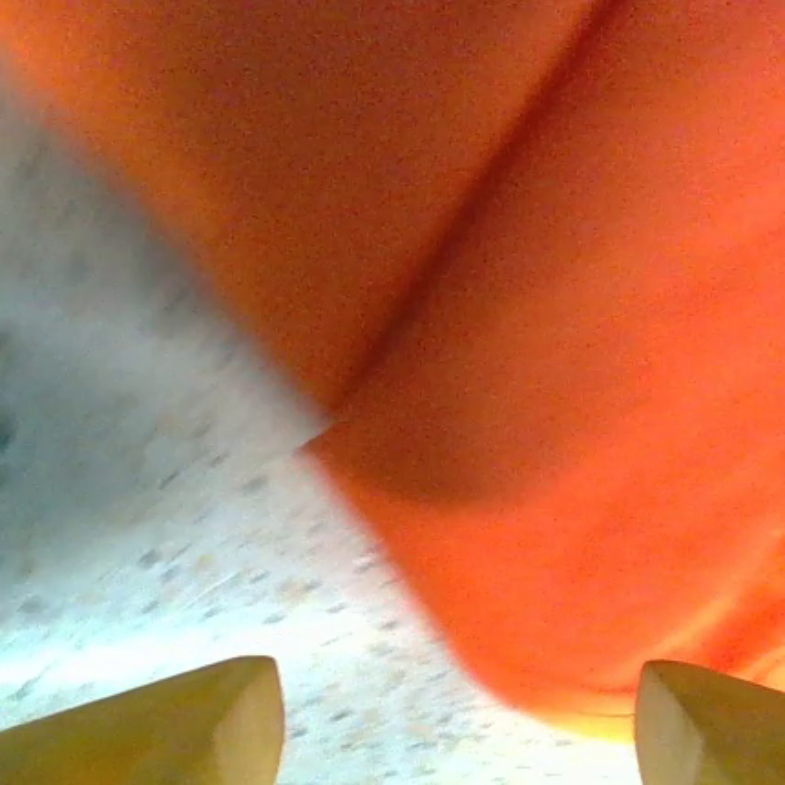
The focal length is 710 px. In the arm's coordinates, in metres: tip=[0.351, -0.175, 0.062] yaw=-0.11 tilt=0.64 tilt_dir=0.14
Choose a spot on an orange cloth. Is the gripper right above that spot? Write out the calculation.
Orange cloth: at (648, 291)
Spot straight below the gripper: (308, 560)
Error right in the image ~ 0.067 m
Error up in the image ~ 0.046 m
Image right, in the arm's axes = (cos(yaw), sin(yaw)) = (cos(-0.11), sin(-0.11)) = (0.994, -0.110)
Image up, in the arm's axes = (-sin(yaw), cos(yaw)) = (0.110, 0.994)
Move = error right * image right + error up * image up = 0.067 * (0.994, -0.110) + 0.046 * (0.110, 0.994) = (0.072, 0.038) m
Target = tip + move = (0.351, -0.175) + (0.072, 0.038) = (0.423, -0.137) m
Distance to move = sqrt(0.072**2 + 0.038**2) = 0.081 m
Lined up (within 0.02 m)? 0.081 >= 0.02, so no
